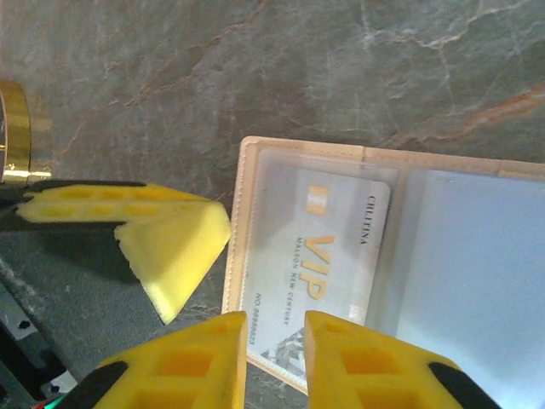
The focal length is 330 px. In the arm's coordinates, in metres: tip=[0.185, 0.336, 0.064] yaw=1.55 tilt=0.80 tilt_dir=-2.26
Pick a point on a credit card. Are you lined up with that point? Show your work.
Credit card: pixel (341, 239)
Spot straight below the gripper: (347, 294)
Error right in the picture ≈ -0.002 m
Error up in the picture ≈ 0.021 m
Picture right, in the arm's axes = (cos(yaw), sin(yaw)) = (cos(1.55), sin(1.55)) = (0.021, 1.000)
Picture up, in the arm's axes = (-sin(yaw), cos(yaw)) = (-1.000, 0.021)
Move = error right · picture right + error up · picture up = -0.002 · (0.021, 1.000) + 0.021 · (-1.000, 0.021) = (-0.021, -0.002) m
Goal = tip + move = (0.185, 0.336) + (-0.021, -0.002) = (0.164, 0.334) m
Distance to move = √((-0.021)² + (-0.002)²) = 0.021 m
Lined up (within 0.02 m)? 0.021 ≥ 0.02, so no
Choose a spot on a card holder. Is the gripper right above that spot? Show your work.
Card holder: pixel (243, 214)
Spot straight below the gripper: (347, 294)
Error right in the picture ≈ -0.052 m
Error up in the picture ≈ 0.030 m
Picture right, in the arm's axes = (cos(yaw), sin(yaw)) = (cos(1.55), sin(1.55)) = (0.021, 1.000)
Picture up, in the arm's axes = (-sin(yaw), cos(yaw)) = (-1.000, 0.021)
Move = error right · picture right + error up · picture up = -0.052 · (0.021, 1.000) + 0.030 · (-1.000, 0.021) = (-0.031, -0.051) m
Goal = tip + move = (0.185, 0.336) + (-0.031, -0.051) = (0.154, 0.285) m
Distance to move = √((-0.031)² + (-0.051)²) = 0.060 m
Lined up (within 0.02 m)? 0.060 ≥ 0.02, so no
